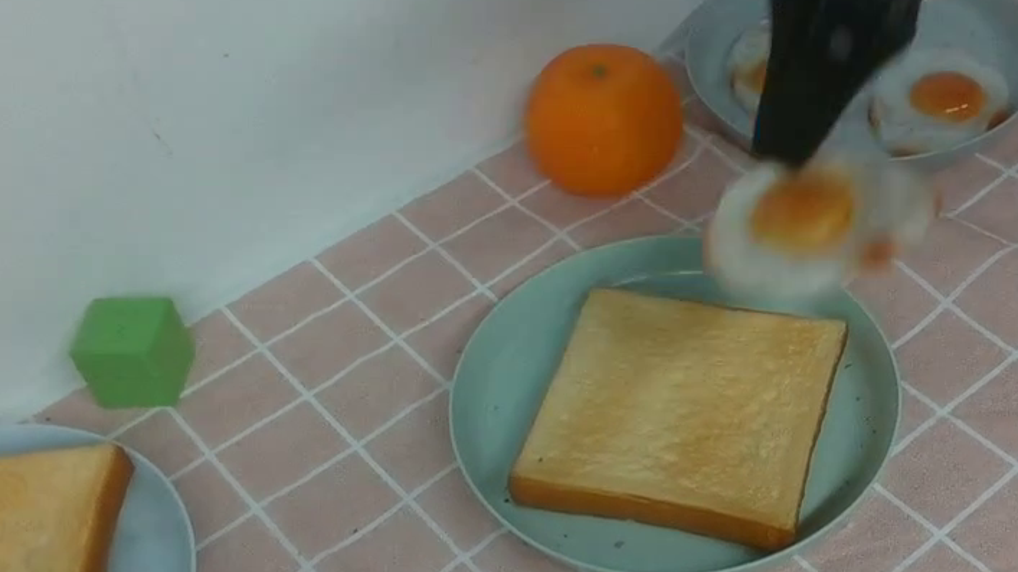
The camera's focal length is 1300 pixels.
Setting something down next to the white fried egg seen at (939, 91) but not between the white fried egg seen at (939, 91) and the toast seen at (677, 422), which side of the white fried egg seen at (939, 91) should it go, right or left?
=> right
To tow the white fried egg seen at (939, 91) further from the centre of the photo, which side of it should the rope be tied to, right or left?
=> right
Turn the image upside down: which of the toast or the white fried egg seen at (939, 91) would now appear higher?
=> the toast
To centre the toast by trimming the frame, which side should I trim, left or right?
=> left
